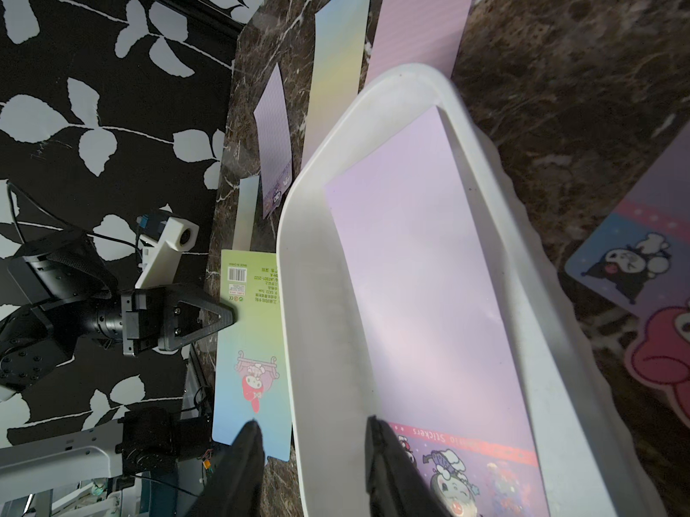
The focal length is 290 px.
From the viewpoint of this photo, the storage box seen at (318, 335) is 0.215 meters away.
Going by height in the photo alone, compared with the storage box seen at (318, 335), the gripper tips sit lower.
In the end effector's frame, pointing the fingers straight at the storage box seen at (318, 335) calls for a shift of 0.004 meters right and 0.052 meters down.
